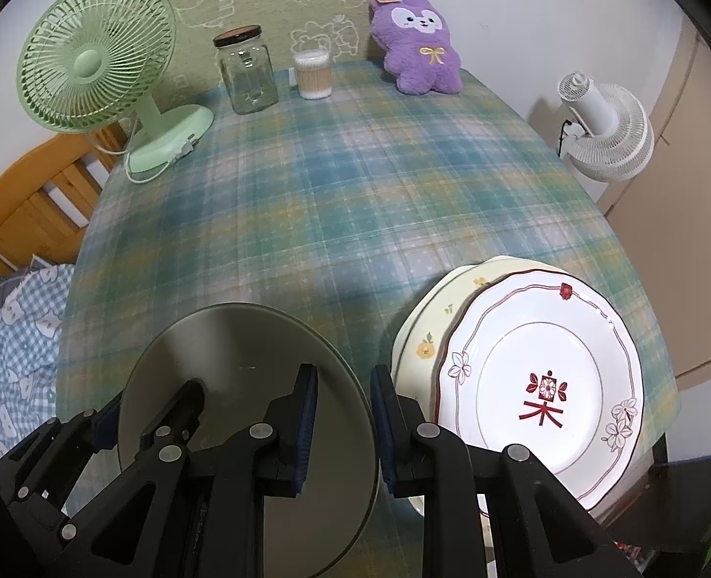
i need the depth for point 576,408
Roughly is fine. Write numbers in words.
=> Six inches.
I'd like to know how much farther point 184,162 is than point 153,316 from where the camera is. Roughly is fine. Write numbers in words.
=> Four inches.
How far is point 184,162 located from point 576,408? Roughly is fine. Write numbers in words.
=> Twenty inches.
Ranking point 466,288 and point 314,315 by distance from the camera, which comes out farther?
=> Point 314,315.
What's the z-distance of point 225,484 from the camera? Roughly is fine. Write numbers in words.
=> Two inches.
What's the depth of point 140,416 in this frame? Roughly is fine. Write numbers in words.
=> Four inches.
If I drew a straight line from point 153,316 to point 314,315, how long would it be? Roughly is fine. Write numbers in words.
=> Six inches.
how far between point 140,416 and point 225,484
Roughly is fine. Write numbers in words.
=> Four inches.
